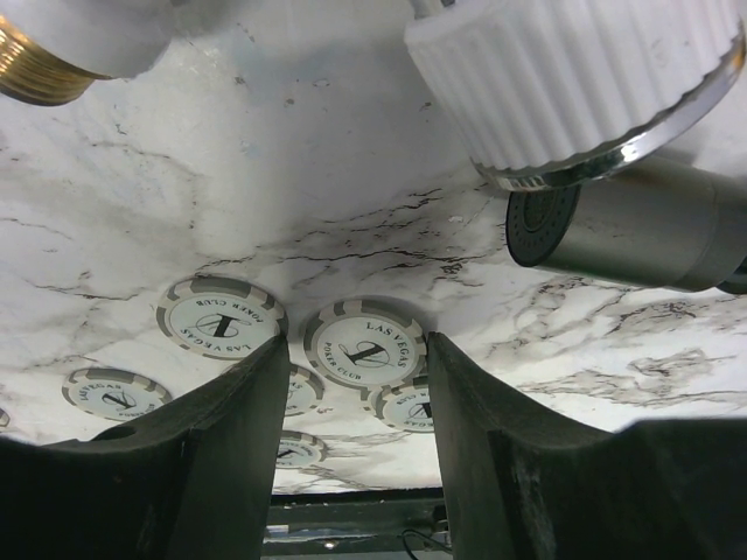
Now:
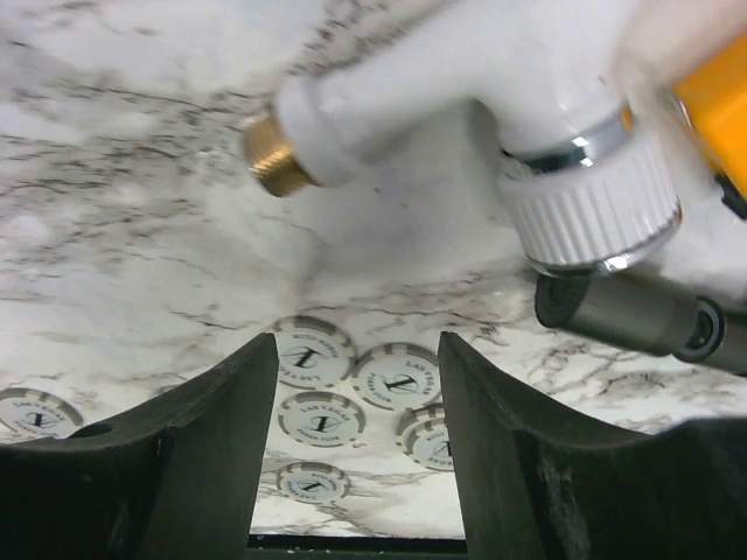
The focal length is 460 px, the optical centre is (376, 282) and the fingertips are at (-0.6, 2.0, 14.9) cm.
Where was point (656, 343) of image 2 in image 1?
[689, 274]
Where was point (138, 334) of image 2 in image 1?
[12, 316]
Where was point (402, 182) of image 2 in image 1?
[275, 61]
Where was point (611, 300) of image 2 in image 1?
[615, 216]
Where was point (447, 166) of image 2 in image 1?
[336, 22]
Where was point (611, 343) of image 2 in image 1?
[619, 279]
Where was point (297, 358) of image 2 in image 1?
[213, 328]
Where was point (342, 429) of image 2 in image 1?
[297, 398]
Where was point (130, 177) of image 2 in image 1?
out of view
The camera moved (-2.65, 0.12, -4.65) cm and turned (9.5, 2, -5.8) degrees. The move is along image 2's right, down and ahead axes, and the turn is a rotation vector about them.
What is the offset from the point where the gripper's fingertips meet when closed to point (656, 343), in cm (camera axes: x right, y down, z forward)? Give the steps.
Same point in image 1: (689, 274)
Lens distortion: small
With the camera's turn undone = (689, 274) rotated by (-9.5, -2, 5.8) degrees = (666, 381)
Shift in y = 381 - 343 = 38 px
Pixels from centre = 381 - 282 = 99 px
Depth = (focal length · move down - pixels from centre · move ahead) / shift = (460 · 0.12 - 99 · (-4.65)) / 38 = (55.2 - (-460.35)) / 38 = 515.55 / 38 = 13.6 cm
Right of the camera = (x - centre x) · depth / focal length = (656 - 376) · 13.6 / 460 = 8.3 cm
Down from the camera = (y - centre y) · depth / focal length = (343 - 282) · 13.6 / 460 = 1.8 cm
From the fingertips = (right, down, depth) - fingertips = (8.3, 1.8, 13.6) - (-0.6, 2.0, 14.9) = (8.9, -0.2, -1.3) cm
Would the fingertips close on that exact spot? no
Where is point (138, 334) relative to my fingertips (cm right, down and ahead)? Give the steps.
Same point in image 1: (12, 316)
Lens distortion: small
With the camera's turn undone = (12, 316) rotated by (-9.5, -2, 5.8) degrees = (-28, 356)
Shift in x = -28 - 138 = -166 px
Pixels from centre = -28 - 376 = -404 px
Depth = (focal length · move right - pixels from centre · move ahead) / shift = (460 · (-2.65) - (-404) · (-4.65)) / (-166) = (-1219 - 1878.6) / (-166) = -3097.6 / (-166) = 18.7 cm
Right of the camera = (x - centre x) · depth / focal length = (138 - 376) · 18.7 / 460 = -9.7 cm
Down from the camera = (y - centre y) · depth / focal length = (334 - 282) · 18.7 / 460 = 2.1 cm
From the fingertips = (right, down, depth) - fingertips = (-9.7, 2.1, 18.7) - (-0.6, 2.0, 14.9) = (-9.1, 0.1, 3.8) cm
Would the fingertips close on that exact spot? no
